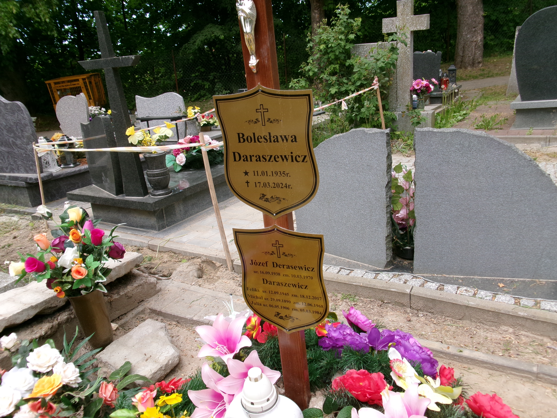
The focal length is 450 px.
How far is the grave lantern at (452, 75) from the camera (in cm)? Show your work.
Endpoints: (453, 64), (452, 84)
Actual size ≈ 34.4 cm
Apparent size = √((453 - 452)² + (84 - 64)²) = 20 px
Distance = focal length × actual size / apparent size = 450 × 34.4 / 20 = 774.0 cm
